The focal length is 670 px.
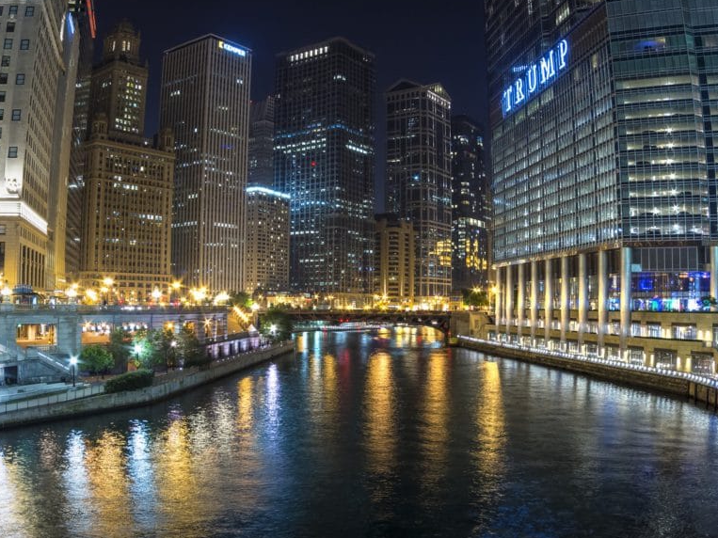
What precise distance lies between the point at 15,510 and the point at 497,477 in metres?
31.7

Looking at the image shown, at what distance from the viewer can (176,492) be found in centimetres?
4383

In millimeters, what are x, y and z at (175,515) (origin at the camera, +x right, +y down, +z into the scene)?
(-10789, 14515, 39443)

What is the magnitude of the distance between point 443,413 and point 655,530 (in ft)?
123

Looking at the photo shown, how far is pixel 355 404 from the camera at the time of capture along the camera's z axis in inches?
3147

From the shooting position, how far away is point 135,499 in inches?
1655

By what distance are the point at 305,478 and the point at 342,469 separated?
3519 millimetres

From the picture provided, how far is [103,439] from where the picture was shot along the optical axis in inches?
2246

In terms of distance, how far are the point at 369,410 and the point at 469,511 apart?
35076 mm

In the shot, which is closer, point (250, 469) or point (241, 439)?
point (250, 469)

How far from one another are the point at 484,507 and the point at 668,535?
34.3 ft

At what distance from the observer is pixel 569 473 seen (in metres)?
50.0

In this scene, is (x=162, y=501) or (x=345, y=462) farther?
(x=345, y=462)

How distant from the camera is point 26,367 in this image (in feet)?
243

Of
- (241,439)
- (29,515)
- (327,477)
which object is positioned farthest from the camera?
(241,439)

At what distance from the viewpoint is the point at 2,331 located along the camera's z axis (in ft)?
254

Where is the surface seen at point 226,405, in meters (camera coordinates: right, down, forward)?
(-15.58, 16.07, 78.81)

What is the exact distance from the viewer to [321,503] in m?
42.7

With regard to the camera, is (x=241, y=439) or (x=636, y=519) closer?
(x=636, y=519)

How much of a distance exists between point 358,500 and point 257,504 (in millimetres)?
6446

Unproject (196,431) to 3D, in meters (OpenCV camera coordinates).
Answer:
(-15.24, 15.19, 62.81)

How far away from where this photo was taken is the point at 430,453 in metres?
55.8

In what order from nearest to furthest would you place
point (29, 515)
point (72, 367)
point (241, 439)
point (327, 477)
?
1. point (29, 515)
2. point (327, 477)
3. point (241, 439)
4. point (72, 367)
